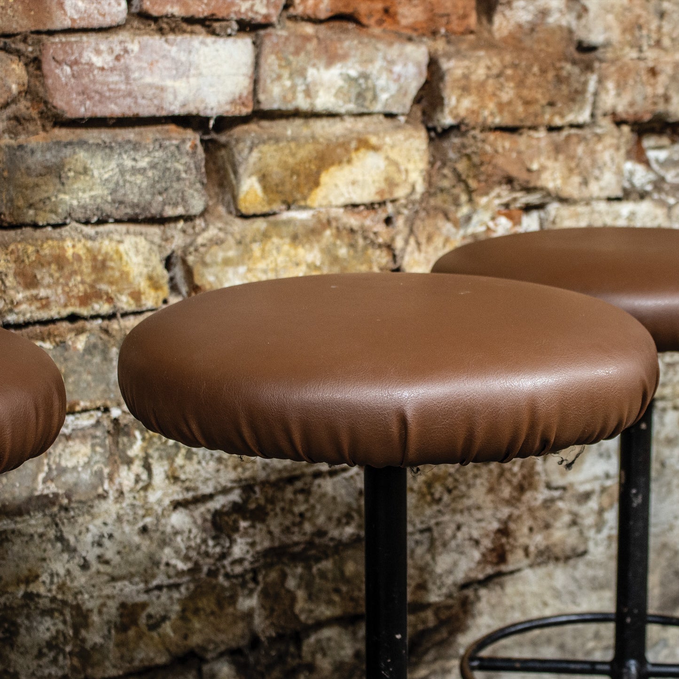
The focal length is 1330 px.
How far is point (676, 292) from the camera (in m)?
1.08
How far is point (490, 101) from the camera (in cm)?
144.1
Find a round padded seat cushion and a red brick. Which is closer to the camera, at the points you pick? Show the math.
Round padded seat cushion: at (387, 371), depth ≈ 90.2 cm
Red brick: at (150, 76), depth ≈ 125.0 cm
Comparison: 90.2 < 125.0
Answer: round padded seat cushion
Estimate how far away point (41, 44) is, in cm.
120.4
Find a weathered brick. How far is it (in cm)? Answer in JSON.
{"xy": [286, 246], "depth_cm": 136.5}
